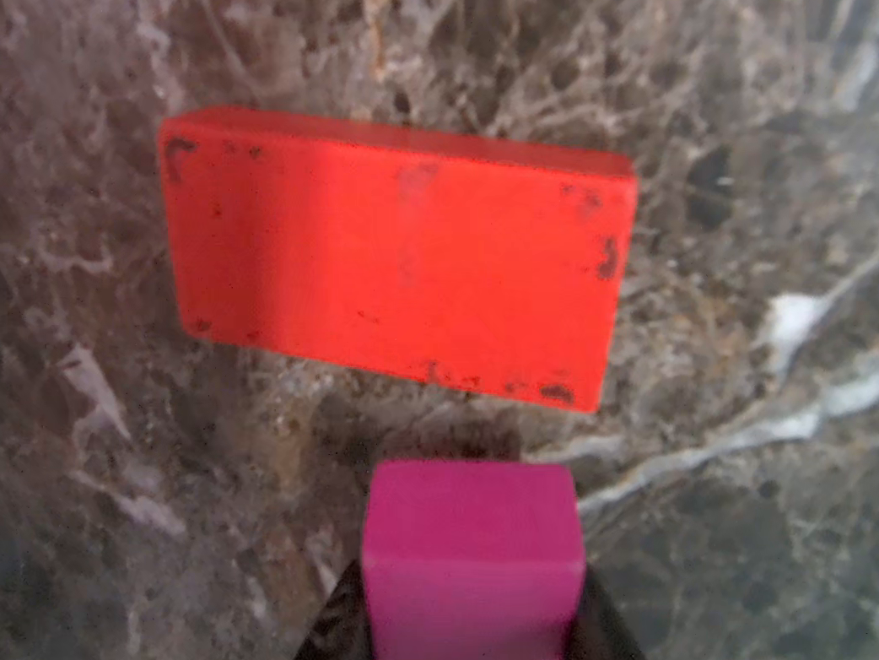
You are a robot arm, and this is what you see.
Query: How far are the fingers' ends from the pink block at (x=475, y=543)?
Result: 0.025 m.
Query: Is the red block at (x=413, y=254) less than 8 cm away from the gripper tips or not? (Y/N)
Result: Y.
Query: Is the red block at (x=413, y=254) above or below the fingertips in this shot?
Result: Above.
